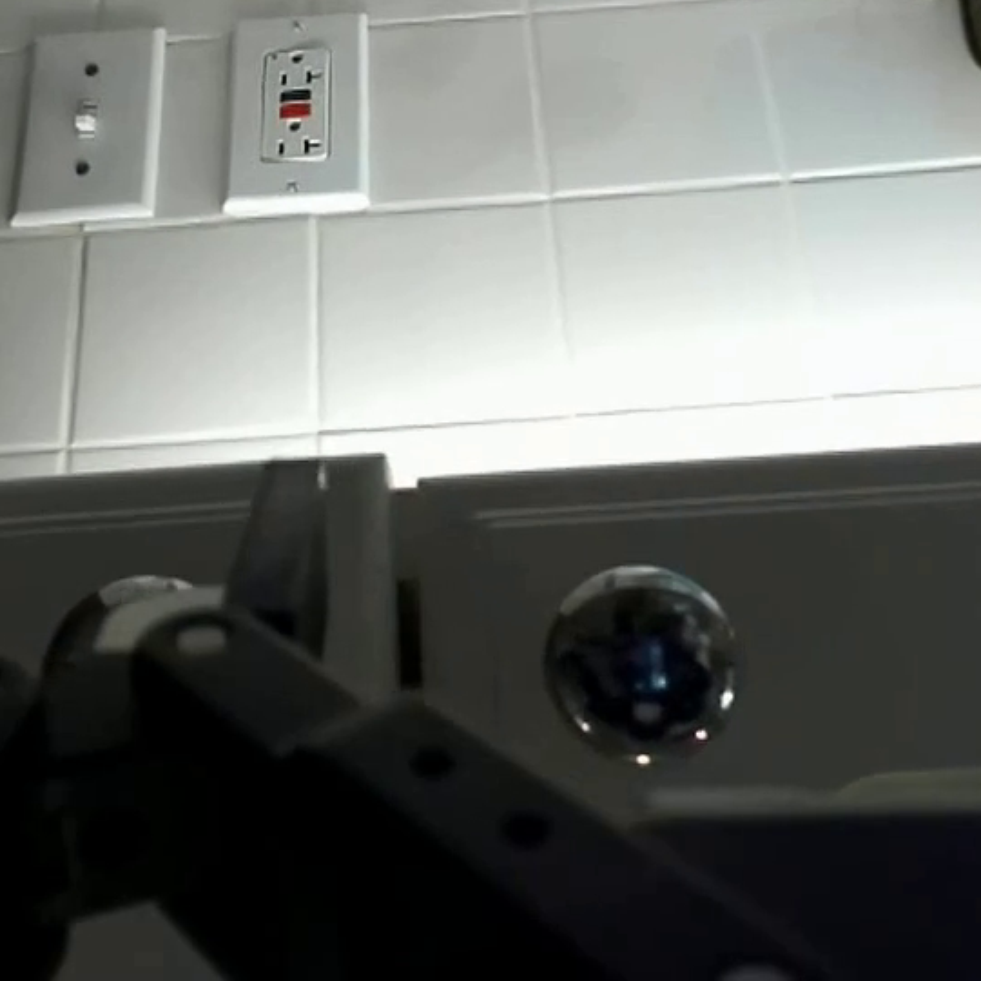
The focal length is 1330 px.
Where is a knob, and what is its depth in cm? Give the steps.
Pixel: (637, 639)
Edges: (641, 566), (641, 764)
Span in pixels = 764 - 566 = 198 px
True span ≈ 3.0 cm
Depth = focal length * true span / span in pixels = 1330 * 3.0 / 198 = 20.2 cm
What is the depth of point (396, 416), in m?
0.57
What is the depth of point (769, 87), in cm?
63.1
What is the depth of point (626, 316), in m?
0.58
